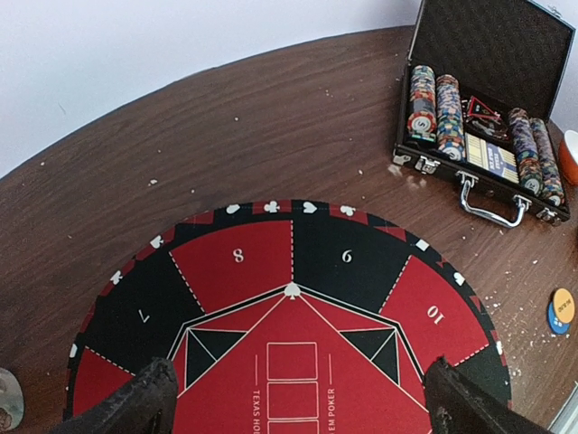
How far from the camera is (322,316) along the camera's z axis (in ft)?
0.919

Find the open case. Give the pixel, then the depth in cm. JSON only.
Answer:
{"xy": [492, 46], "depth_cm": 38.5}

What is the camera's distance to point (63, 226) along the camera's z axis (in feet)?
0.985

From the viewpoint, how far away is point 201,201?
0.329m

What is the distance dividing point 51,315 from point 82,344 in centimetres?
6.0

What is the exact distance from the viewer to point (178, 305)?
0.274 m

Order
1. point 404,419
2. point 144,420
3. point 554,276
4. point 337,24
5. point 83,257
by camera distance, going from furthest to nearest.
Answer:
point 337,24 → point 554,276 → point 83,257 → point 404,419 → point 144,420

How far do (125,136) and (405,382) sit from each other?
0.455 metres

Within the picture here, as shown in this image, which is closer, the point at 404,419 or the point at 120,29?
the point at 404,419

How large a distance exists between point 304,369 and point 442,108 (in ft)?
1.237

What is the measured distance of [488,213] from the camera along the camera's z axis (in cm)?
33.7

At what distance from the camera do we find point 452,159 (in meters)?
0.342

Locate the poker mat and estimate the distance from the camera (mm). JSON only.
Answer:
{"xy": [237, 264], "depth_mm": 297}

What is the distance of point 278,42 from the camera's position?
0.465 metres

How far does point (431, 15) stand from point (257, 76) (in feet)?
1.017

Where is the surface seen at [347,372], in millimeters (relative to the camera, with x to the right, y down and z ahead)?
(46, 136, 258)

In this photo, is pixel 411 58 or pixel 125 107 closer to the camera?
pixel 125 107

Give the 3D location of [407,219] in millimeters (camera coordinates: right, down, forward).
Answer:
(127, -8, 336)

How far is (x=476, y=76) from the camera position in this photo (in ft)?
1.368
